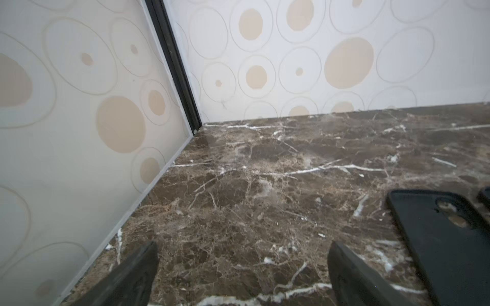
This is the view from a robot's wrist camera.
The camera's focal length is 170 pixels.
The black case at pixel (x=445, y=238) lies to the gripper's right.
In this image, the depth of the black case at pixel (x=445, y=238) is roughly 17.3 centimeters.
